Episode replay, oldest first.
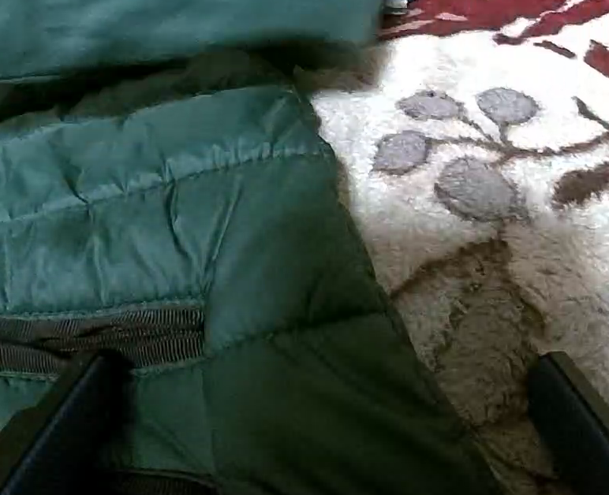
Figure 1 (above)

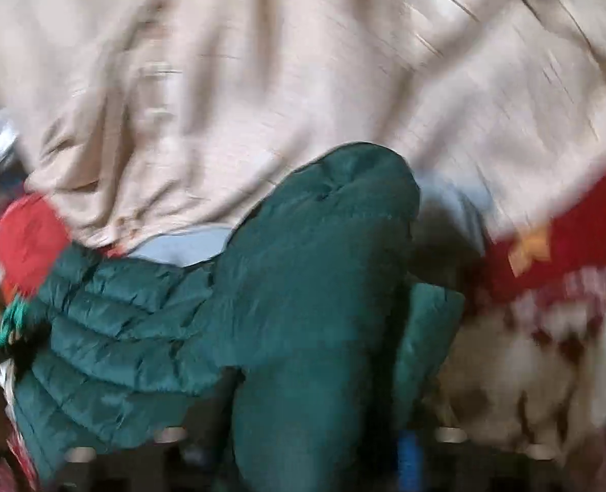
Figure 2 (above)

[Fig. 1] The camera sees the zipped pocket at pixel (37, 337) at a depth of 96 millimeters.
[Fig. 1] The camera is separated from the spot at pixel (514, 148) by 154 millimeters.
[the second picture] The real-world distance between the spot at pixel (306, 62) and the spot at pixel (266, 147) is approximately 120 millimeters.
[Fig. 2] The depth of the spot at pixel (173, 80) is 430 millimeters.
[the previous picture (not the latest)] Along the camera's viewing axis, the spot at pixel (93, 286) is 103 millimeters out.
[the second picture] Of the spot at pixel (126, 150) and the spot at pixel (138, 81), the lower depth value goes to the spot at pixel (138, 81).
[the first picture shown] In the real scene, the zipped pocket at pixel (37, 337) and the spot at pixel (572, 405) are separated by 113 millimeters, point to point.
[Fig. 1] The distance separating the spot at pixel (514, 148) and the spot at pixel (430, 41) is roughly 83 millimeters.
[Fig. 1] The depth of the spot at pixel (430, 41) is 207 millimeters.
